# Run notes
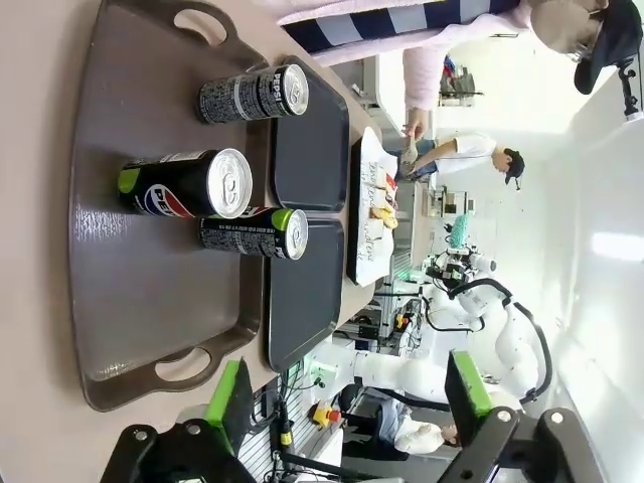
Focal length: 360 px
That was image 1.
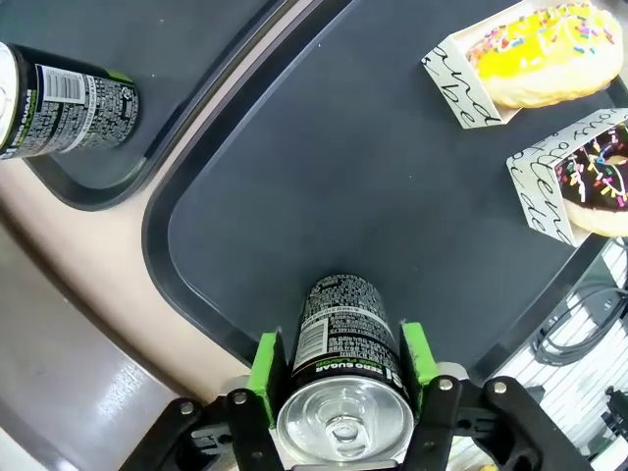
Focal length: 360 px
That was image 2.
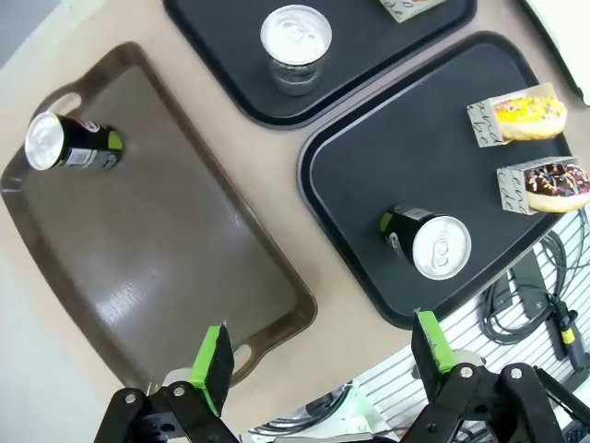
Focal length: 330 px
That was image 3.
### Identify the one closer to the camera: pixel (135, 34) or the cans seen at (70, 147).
the cans seen at (70, 147)

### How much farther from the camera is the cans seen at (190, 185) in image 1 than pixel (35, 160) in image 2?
3.5 in

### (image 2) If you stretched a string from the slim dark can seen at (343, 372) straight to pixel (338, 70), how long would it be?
6.6 in

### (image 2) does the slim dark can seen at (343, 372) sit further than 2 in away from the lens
yes

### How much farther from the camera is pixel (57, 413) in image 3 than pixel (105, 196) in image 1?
3.1 in

